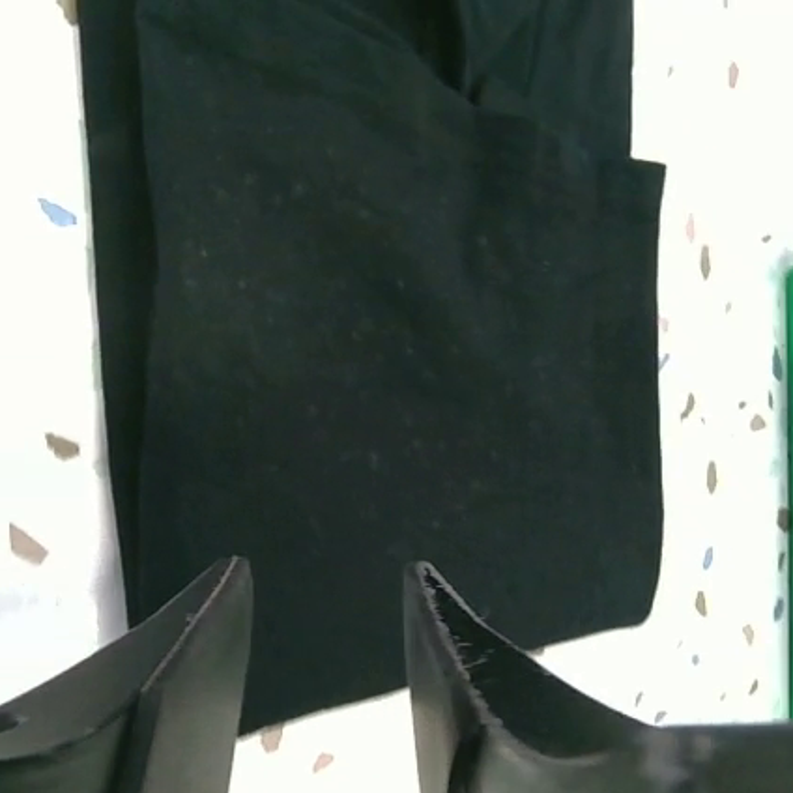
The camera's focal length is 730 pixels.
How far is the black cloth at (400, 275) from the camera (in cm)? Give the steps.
Actual size ≈ 22.9 cm
Edge pixels: (399, 687), (401, 40)
Size in pixels = √((401 − 399)² + (687 − 40)²) = 647 px
Distance from the camera = focal length × actual size / size in pixels = 730 × 22.9 / 647 = 25.8 cm
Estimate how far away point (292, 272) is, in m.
0.233
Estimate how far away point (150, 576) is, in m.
0.209
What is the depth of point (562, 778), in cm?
4.2
